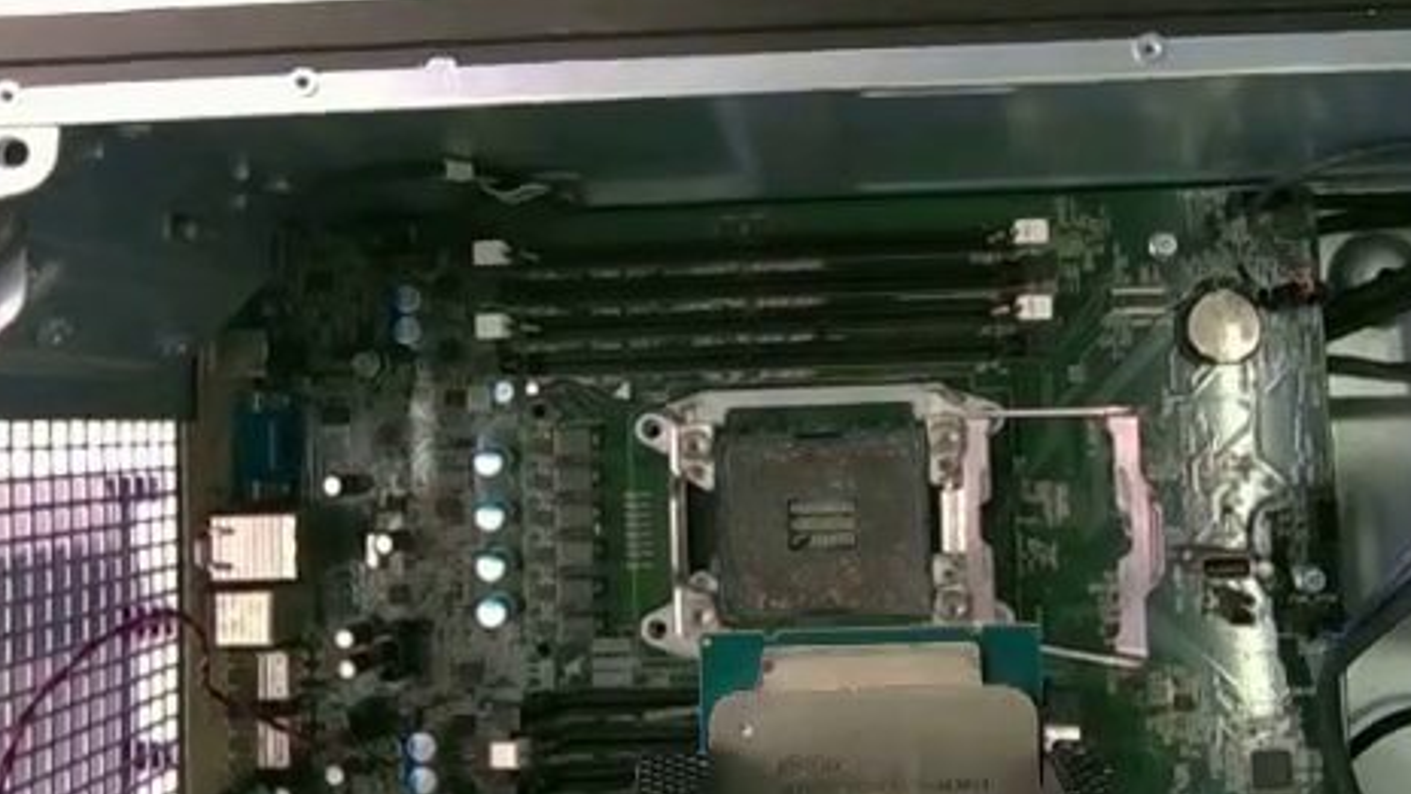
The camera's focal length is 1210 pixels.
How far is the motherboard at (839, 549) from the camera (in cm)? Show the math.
Physical span ≈ 28.4 cm
Endpoints: (293, 549), (1333, 549)
Span in the image = 1333 - 293 = 1040 px
Distance from the camera = focal length × physical span / span in the image = 1210 × 28.4 / 1040 = 33.0 cm
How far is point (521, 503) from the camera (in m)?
0.339
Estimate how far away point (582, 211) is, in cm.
34.4
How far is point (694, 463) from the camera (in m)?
0.336
